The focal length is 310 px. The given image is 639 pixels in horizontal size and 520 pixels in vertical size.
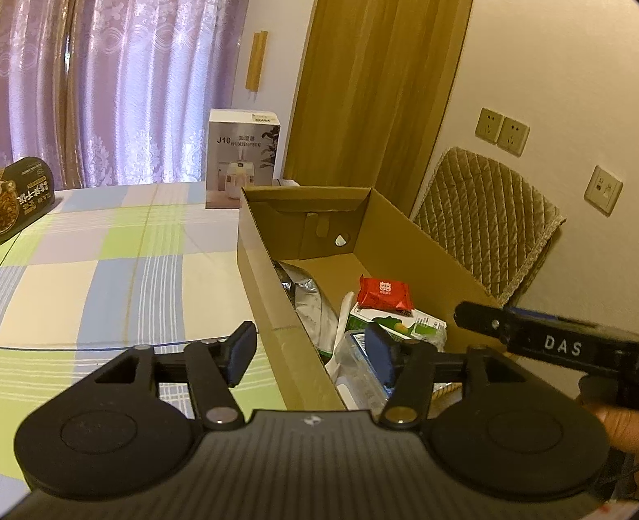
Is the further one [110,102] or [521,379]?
[110,102]

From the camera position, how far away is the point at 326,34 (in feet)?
1.854

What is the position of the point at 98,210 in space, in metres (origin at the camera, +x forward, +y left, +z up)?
(0.490, 0.443, 0.098)

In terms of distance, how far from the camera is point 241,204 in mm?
384

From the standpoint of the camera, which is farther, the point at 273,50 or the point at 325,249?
the point at 273,50

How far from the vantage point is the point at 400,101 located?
0.756m

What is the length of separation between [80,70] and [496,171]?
5.301 feet

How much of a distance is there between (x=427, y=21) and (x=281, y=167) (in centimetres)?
59.9

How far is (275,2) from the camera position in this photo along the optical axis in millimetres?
710

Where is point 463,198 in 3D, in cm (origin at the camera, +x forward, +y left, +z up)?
(76.9, -40.1, 16.9)

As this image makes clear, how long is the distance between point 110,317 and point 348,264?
37.9cm

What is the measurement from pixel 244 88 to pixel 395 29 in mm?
660

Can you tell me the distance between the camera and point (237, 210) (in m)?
0.592

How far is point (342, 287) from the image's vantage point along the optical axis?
470mm

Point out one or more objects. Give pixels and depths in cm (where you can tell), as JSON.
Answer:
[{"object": "desk", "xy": [93, 271], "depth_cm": 37.0}, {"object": "open brown cardboard box", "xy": [258, 254], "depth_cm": 31.0}, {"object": "white plastic spoon", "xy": [342, 320], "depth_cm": 32.6}, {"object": "silver foil pouch", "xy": [307, 296], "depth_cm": 33.1}, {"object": "white humidifier carton", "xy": [242, 158], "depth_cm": 53.5}, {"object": "dark oval instant-meal tub", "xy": [19, 197]}]

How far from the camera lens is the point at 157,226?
0.497m

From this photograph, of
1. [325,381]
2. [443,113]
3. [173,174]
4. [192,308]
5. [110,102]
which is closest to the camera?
[325,381]

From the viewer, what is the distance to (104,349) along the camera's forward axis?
0.282m
